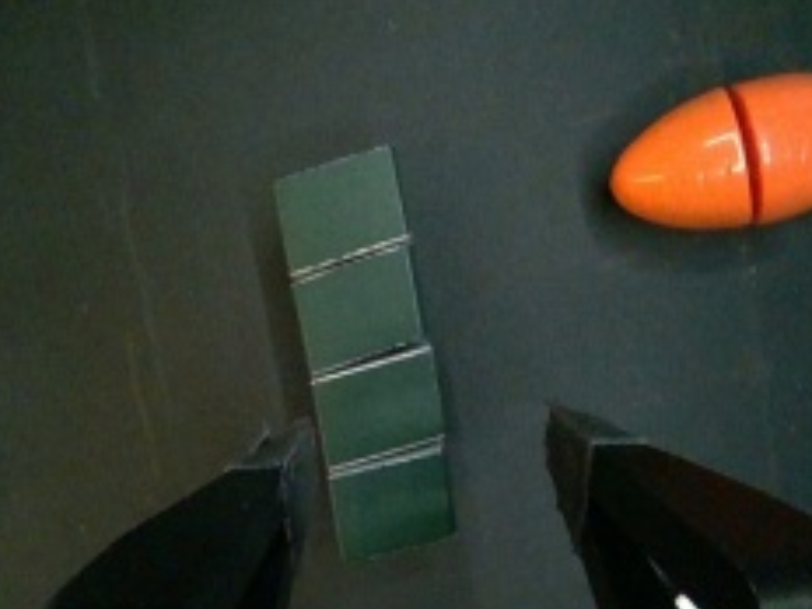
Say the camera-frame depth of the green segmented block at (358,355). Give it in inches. Approximately 6.5 in.
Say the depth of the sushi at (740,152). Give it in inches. Approximately 6.9 in.
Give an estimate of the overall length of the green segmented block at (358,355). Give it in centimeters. Looks like 3.4 cm.
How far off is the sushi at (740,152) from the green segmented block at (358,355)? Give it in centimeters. It comes to 13.2 cm.
